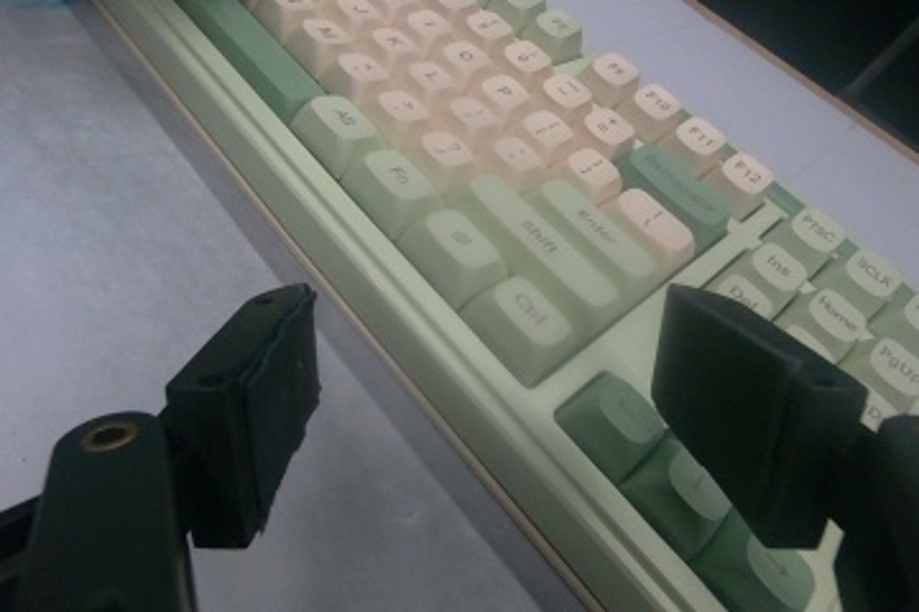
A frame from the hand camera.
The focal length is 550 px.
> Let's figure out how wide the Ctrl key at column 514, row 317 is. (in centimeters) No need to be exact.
2cm.
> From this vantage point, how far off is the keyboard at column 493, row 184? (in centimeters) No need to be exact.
14cm.
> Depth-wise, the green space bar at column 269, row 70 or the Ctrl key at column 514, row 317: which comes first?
The Ctrl key.
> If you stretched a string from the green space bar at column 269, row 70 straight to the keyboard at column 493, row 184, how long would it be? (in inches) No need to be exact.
3in.
